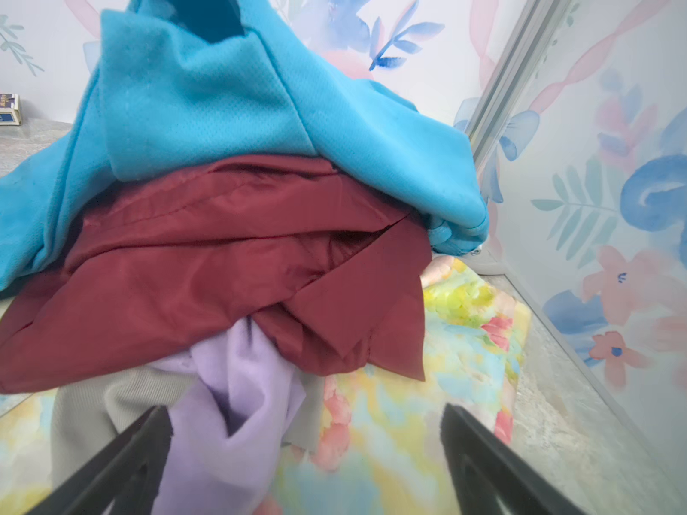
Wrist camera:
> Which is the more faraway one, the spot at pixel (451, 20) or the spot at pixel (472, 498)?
spot at pixel (451, 20)
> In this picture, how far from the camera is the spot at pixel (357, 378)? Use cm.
19.6
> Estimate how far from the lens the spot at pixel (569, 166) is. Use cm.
37.6
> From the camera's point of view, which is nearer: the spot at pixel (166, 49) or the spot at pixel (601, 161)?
spot at pixel (166, 49)
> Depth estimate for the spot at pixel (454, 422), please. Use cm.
9.2
